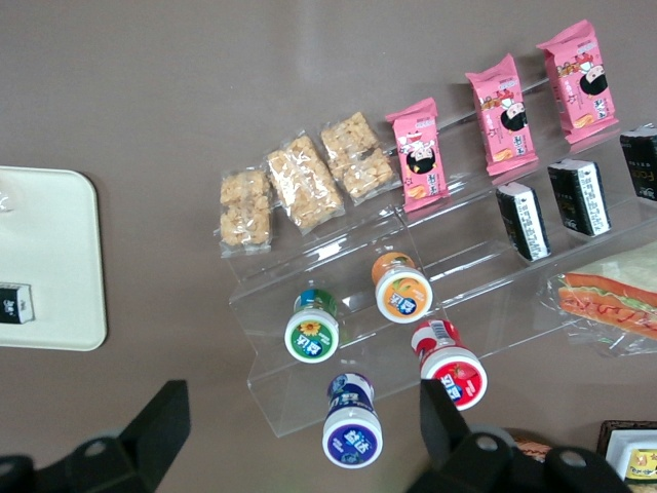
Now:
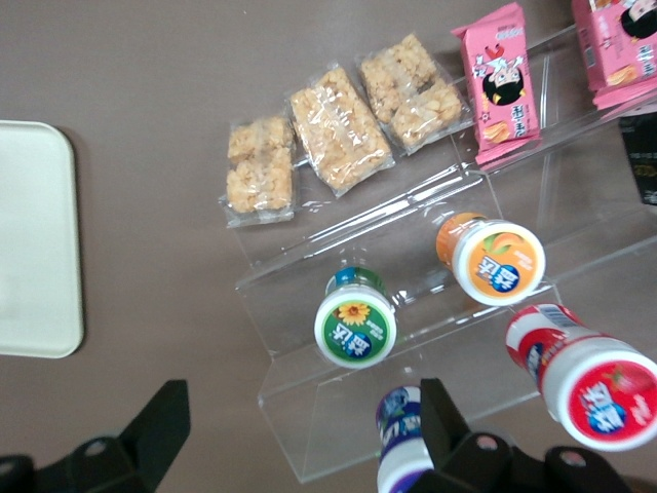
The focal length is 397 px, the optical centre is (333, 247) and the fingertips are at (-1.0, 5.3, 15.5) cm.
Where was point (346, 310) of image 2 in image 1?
[305, 326]
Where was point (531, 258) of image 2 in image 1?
[423, 293]
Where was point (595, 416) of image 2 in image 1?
[446, 392]
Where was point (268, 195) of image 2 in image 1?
[251, 234]
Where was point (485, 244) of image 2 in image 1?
[393, 285]
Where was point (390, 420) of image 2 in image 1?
[334, 395]
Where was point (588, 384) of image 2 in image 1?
[441, 375]
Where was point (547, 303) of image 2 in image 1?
[437, 319]
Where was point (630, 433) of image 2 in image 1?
[465, 401]
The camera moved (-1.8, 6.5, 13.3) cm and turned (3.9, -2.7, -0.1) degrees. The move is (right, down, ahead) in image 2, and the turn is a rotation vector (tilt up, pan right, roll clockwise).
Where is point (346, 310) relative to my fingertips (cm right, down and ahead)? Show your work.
In image 1: (305, 326)
Lens distortion: small
Without the rotation = (305, 326) rotated by (-3.9, 2.7, 0.1) degrees = (323, 354)
Shift in y = 354 - 310 = 44 px
Pixels from centre = 354 - 247 = 107 px
Depth = (focal length * move down - pixels from centre * move ahead) / shift = (397 * 6.5 - 107 * 13.3) / 44 = (2580.5 - 1423.1) / 44 = 1157.4 / 44 = 26.3 cm
Right of the camera = (x - centre x) * depth / focal length = (346 - 333) * 26.3 / 397 = 0.9 cm
Down from the camera = (y - centre y) * depth / focal length = (310 - 247) * 26.3 / 397 = 4.2 cm
Offset = (right, down, depth) - fingertips = (0.9, 4.2, 26.3) - (-1.0, 5.3, 15.5) = (1.9, -1.1, 10.8) cm
Between the fingers? no
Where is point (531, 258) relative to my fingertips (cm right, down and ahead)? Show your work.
In image 1: (423, 293)
Lens distortion: small
Without the rotation = (423, 293) rotated by (-3.9, 2.7, 0.1) degrees = (444, 322)
Shift in x = 444 - 531 = -87 px
Pixels from centre = 444 - 333 = 111 px
Depth = (focal length * move right - pixels from centre * move ahead) / shift = (397 * (-1.8) - 111 * 13.3) / (-87) = (-714.6 - 1476.3) / (-87) = -2190.9 / (-87) = 25.2 cm
Right of the camera = (x - centre x) * depth / focal length = (531 - 333) * 25.2 / 397 = 12.6 cm
Down from the camera = (y - centre y) * depth / focal length = (258 - 247) * 25.2 / 397 = 0.7 cm
Offset = (right, down, depth) - fingertips = (12.6, 0.7, 25.2) - (-1.0, 5.3, 15.5) = (13.6, -4.6, 9.7) cm
Between the fingers? no
